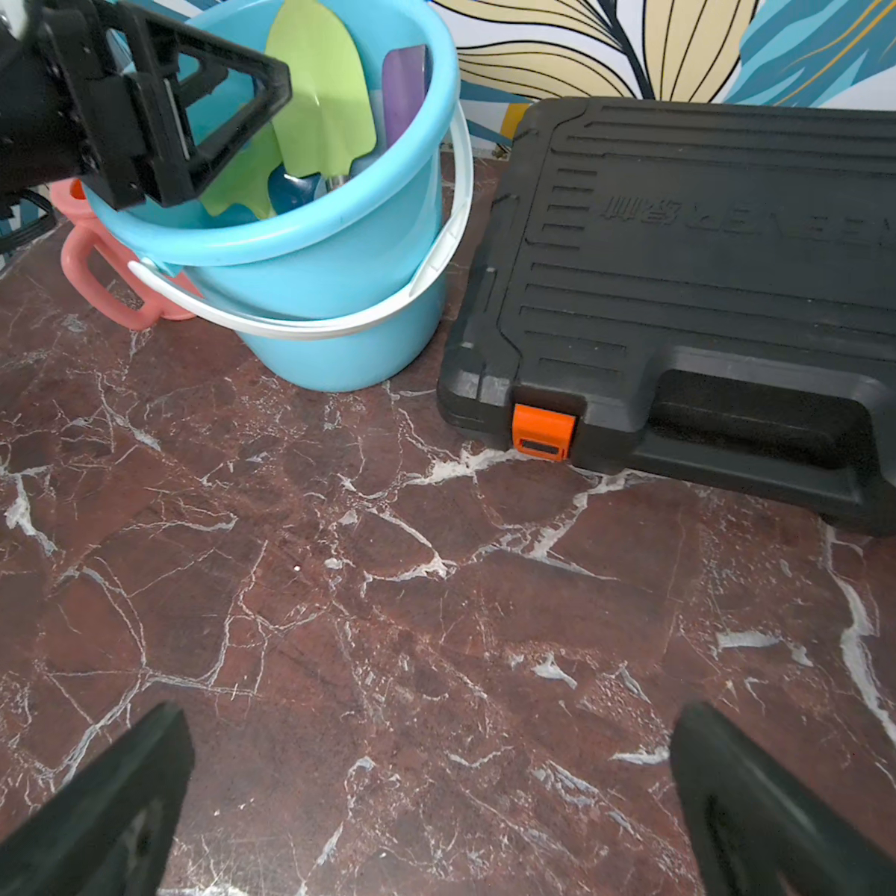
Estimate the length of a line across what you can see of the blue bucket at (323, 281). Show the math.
Physical span ~ 16.6 cm
Edge pixels: (203, 317), (458, 104)
Apparent span = sqrt((458 - 203)**2 + (317 - 104)**2) = 332 px
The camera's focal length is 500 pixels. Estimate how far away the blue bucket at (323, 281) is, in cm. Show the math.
Distance from the camera = focal length * physical span / apparent span = 500 * 16.6 / 332 = 25.0 cm
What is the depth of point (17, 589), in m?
0.38
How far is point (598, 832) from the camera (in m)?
0.27
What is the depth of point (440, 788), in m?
0.29
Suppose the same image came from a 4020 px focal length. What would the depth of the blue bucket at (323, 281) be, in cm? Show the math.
Distance from the camera = focal length * physical span / apparent span = 4020 * 16.6 / 332 = 201.0 cm
